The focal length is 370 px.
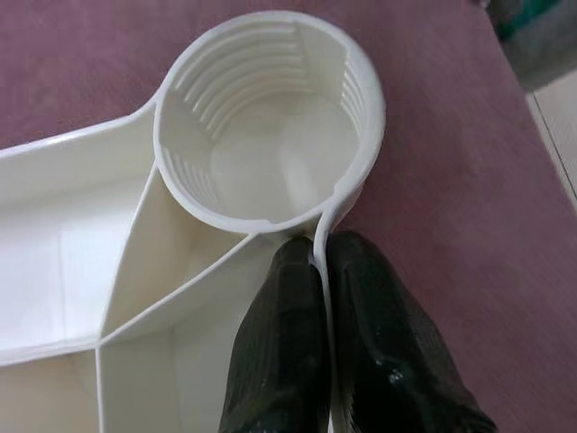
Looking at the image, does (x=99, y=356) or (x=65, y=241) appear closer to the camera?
(x=99, y=356)

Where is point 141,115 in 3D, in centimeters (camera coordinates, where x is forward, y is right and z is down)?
(12.8, -5.2, -3.5)

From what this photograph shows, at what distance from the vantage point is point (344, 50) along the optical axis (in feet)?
0.337

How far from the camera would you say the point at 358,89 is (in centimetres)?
10.9

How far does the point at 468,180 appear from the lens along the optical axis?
0.121 m

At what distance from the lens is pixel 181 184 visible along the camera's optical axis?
0.337 ft

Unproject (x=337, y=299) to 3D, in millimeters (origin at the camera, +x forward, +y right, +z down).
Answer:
(67, 8, 15)

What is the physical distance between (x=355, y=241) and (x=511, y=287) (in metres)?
0.068

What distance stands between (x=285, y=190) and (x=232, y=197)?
0.019 m

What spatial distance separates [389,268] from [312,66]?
0.223ft

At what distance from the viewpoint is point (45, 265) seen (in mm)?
164

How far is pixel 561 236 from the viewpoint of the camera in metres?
0.112

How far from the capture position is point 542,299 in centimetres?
11.2

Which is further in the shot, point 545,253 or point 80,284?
point 80,284

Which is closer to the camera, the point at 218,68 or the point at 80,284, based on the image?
the point at 218,68

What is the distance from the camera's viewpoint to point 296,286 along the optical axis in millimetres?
67

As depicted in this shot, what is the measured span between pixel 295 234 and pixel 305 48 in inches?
2.23

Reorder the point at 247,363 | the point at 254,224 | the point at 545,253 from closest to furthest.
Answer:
the point at 247,363, the point at 254,224, the point at 545,253

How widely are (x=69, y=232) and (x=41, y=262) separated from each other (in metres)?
0.020

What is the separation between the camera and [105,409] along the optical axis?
0.333ft

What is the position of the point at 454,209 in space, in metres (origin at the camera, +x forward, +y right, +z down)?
(0.120, 0.053, -0.002)

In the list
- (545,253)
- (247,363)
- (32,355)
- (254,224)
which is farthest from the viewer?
(32,355)

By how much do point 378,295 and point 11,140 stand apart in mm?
157
